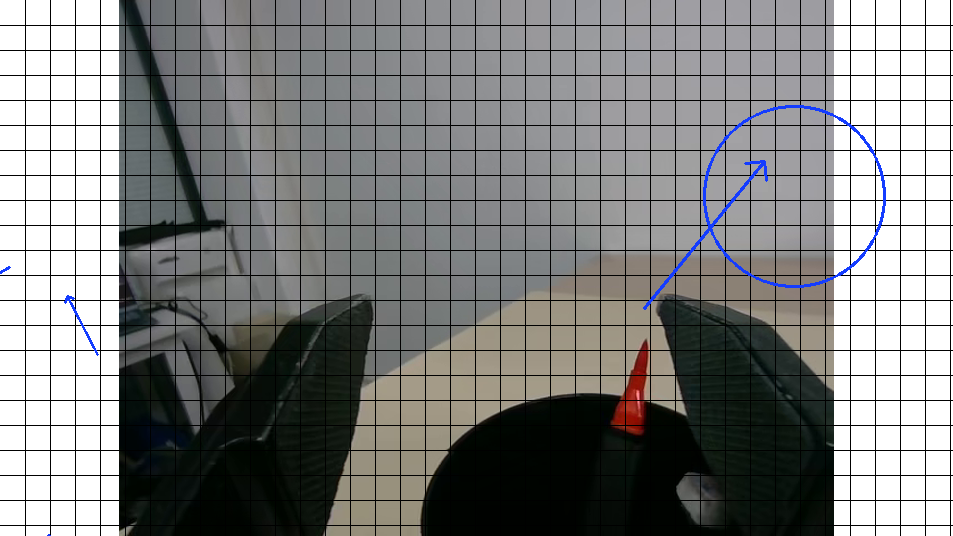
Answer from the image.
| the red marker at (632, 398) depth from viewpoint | 15 cm. |
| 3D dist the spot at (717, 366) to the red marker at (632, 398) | 8 cm. |
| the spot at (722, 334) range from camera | 8 cm. |
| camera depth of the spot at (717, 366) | 8 cm. |
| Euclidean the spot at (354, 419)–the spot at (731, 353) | 7 cm. |
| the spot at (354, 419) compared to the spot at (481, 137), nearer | The spot at (354, 419). |
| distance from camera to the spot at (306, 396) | 7 cm. |
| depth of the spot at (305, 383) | 7 cm. |
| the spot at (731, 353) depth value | 7 cm. |
